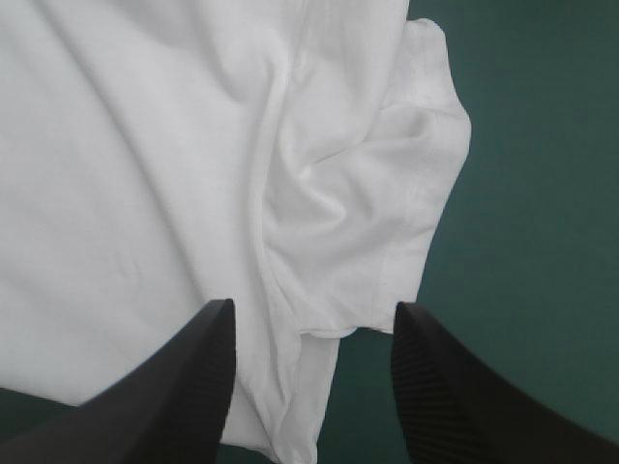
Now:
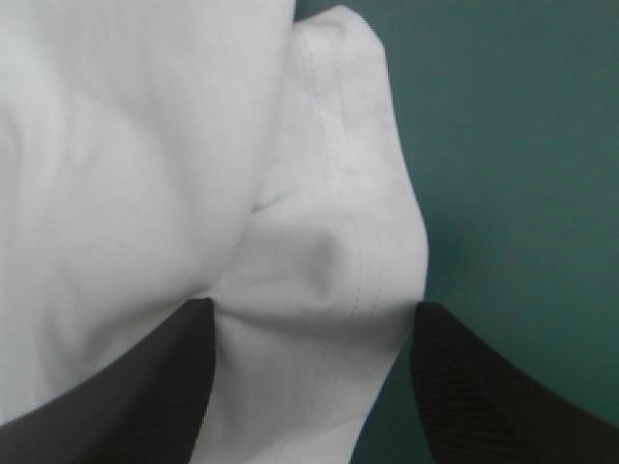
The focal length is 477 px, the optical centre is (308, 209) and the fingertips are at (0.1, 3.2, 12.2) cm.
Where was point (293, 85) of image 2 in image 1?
[403, 46]
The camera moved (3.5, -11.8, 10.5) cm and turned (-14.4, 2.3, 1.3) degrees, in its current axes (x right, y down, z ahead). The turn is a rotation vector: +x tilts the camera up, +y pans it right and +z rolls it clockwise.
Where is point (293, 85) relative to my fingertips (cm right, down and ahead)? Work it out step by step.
In image 1: (403, 46)
Lens distortion: small
With the camera's turn undone = (403, 46) rotated by (14.4, -2.3, -1.3) degrees = (389, -104)
Disparity in y = -104 − 85 = -189 px
Pixels from centre = -104 − 209 = -313 px
Depth = (focal length × move down − pixels from centre × move ahead) ÷ disparity = (477 × (-11.8) − (-313) × 10.5) ÷ (-189) = (-5628.6 − (-3286.5)) ÷ (-189) = -2342.1 ÷ (-189) = 12.4 cm
Right of the camera = (x − centre x) × depth ÷ focal length = (293 − 308) × 12.4 ÷ 477 = -0.4 cm
Down from the camera = (y − centre y) × depth ÷ focal length = (85 − 209) × 12.4 ÷ 477 = -3.2 cm
Offset = (right, down, depth) − fingertips = (-0.4, -3.2, 12.4) − (0.1, 3.2, 12.2) = (-0.5, -6.4, 0.2) cm
Would the fingertips close on that exact spot? no
